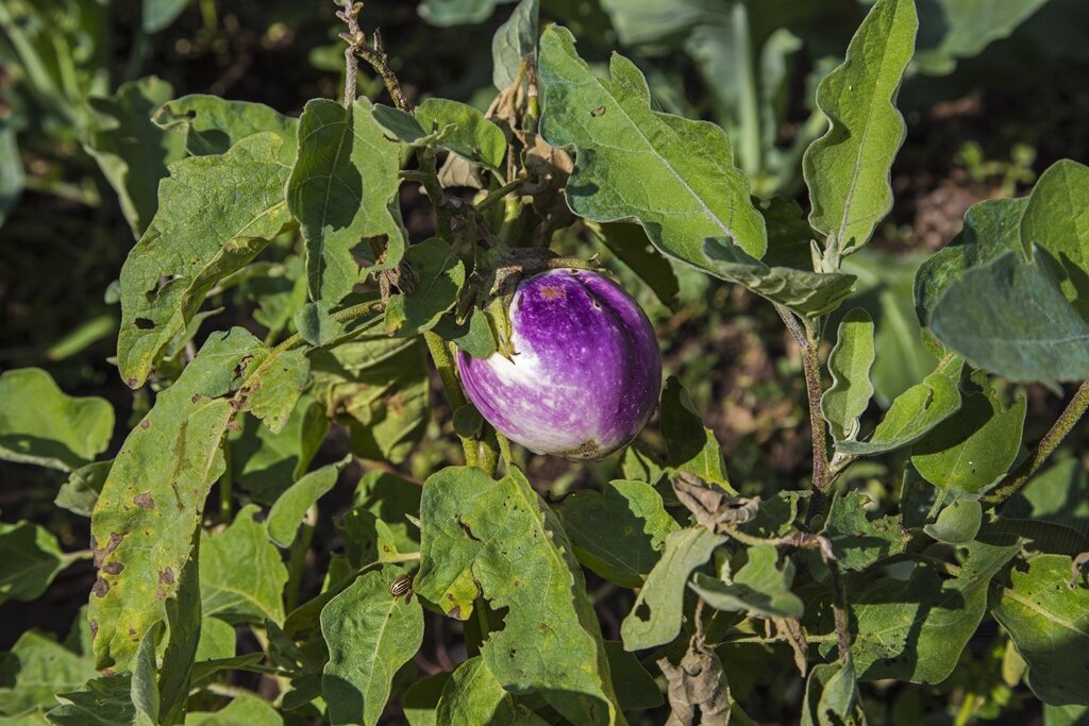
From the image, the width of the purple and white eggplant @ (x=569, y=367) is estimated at 82 mm.
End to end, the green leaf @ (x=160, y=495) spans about 159 mm.
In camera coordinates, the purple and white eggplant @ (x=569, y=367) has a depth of 747 mm.
